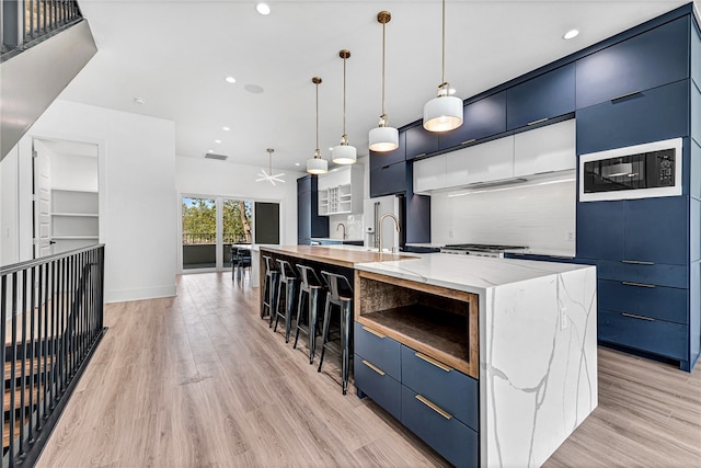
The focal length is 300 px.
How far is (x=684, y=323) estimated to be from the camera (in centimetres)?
240

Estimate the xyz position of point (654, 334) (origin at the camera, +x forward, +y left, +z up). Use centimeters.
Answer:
(254, -254, -84)

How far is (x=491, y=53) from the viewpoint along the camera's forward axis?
3055 mm

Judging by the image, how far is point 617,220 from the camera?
2.75m

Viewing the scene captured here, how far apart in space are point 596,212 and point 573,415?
2066 millimetres

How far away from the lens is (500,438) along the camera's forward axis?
1240 mm

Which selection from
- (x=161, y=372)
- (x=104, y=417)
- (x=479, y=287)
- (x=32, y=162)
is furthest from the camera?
(x=32, y=162)

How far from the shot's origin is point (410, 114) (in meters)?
4.62

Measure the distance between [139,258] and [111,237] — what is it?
1.57ft

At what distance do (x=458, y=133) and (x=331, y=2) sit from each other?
8.02ft

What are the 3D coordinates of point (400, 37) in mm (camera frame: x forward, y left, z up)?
(2824, -463, 1822)

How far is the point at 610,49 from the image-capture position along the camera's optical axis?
2.77 metres

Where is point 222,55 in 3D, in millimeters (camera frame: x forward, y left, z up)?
(3129, 1314, 1838)

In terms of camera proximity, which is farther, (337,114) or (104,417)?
(337,114)

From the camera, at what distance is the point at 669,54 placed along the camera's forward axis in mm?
2445

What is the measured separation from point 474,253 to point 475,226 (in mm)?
838

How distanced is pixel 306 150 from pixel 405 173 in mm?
2597

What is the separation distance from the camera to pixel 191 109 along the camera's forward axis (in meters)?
4.50

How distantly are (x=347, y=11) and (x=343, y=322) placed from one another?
97.9 inches

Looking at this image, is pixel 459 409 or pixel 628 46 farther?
pixel 628 46

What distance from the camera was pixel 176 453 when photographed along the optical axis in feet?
5.11

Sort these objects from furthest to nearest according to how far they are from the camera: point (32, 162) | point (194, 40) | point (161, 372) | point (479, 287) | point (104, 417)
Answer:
point (32, 162), point (194, 40), point (161, 372), point (104, 417), point (479, 287)

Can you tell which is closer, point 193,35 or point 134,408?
point 134,408
